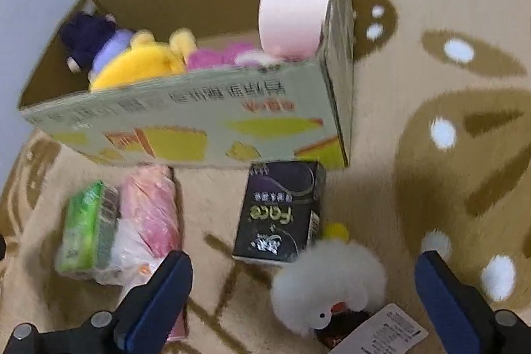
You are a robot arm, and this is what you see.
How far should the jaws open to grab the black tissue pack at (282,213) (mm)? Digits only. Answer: 49
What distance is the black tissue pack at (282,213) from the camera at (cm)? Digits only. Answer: 17.9
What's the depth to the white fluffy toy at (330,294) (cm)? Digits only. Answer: 14.8
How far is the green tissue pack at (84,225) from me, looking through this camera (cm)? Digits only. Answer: 19.7
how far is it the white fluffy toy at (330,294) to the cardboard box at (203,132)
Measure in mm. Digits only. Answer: 112
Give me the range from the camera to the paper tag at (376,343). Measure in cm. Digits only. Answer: 14.8
